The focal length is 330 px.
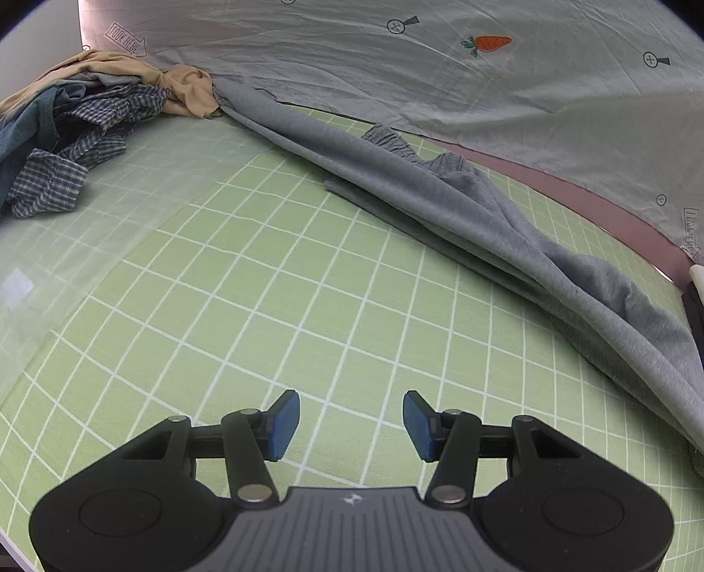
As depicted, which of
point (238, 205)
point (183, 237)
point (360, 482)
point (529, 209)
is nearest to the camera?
point (360, 482)

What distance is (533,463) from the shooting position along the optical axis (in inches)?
2.56

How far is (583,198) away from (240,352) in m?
0.599

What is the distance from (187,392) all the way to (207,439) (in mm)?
131

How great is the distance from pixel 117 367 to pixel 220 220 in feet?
0.556

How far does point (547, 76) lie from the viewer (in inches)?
12.64

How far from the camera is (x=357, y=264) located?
28.8 centimetres

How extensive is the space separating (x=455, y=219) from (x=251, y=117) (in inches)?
12.59

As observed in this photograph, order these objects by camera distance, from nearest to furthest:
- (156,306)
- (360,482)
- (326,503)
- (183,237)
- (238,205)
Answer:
1. (326,503)
2. (360,482)
3. (156,306)
4. (183,237)
5. (238,205)

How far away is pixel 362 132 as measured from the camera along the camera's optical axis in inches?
17.83

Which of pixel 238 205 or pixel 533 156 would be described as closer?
pixel 238 205

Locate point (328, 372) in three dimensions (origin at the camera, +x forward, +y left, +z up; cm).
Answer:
(22.6, 1.6, -3.6)

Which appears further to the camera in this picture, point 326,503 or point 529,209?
point 529,209

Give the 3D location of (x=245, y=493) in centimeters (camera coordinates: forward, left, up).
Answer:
(5.9, 2.2, -3.6)

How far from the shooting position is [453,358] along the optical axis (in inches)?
9.90

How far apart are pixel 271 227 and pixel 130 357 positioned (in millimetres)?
173

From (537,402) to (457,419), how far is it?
194 millimetres

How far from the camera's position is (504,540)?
44 millimetres

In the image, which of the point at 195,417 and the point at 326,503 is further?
the point at 195,417

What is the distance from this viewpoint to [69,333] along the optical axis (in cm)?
19.8

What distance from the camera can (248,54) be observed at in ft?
1.427

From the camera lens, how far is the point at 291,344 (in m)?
0.233

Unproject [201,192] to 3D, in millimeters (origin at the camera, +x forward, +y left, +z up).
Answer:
(312, 163, 139)
